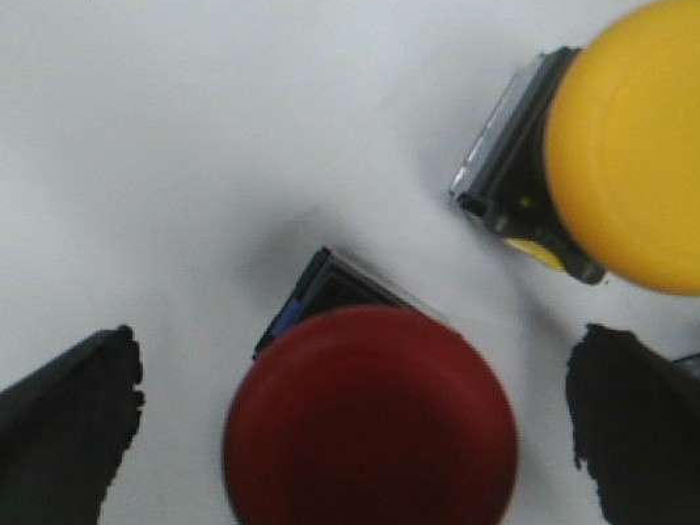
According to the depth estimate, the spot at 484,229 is sixteen centimetres from the camera.
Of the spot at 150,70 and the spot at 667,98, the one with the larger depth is the spot at 150,70.
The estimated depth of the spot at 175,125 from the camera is fifteen centimetres.
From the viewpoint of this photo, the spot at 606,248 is eight centimetres away.
